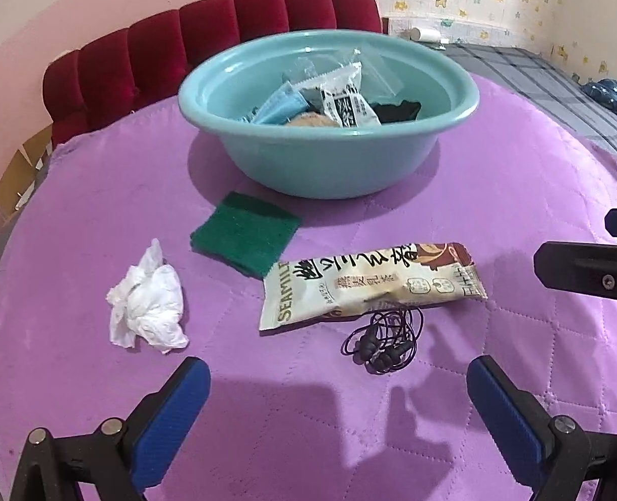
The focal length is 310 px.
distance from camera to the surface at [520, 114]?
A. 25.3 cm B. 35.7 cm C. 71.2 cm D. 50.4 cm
B
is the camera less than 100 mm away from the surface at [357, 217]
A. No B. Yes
A
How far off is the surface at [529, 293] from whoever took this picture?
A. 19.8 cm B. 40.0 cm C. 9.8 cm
A
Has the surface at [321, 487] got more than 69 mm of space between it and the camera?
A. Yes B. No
A
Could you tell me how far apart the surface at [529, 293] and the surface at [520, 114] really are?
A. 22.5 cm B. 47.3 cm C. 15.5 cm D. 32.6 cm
D
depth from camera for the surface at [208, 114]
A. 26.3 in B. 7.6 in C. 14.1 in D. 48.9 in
B
